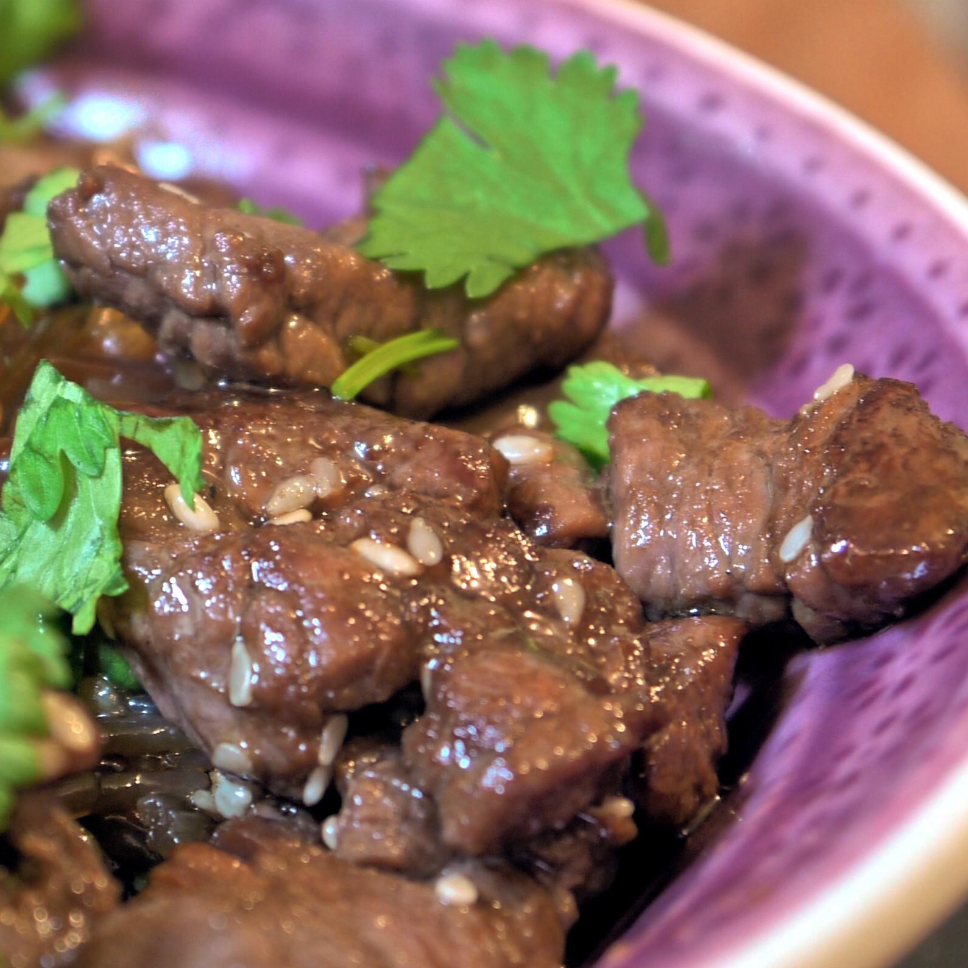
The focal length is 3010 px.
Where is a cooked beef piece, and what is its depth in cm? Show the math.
Position in the image: (311, 296)
Edges: (55, 245), (578, 350)
Span in the image = sqrt((578 - 55)^2 + (350 - 245)^2) = 533 px
Actual span: about 4.8 cm
Distance from the camera = focal length * actual span / span in the image = 3010 * 4.8 / 533 = 27.1 cm
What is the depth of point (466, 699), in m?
0.237
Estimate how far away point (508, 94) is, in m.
0.296
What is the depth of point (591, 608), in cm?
25.3
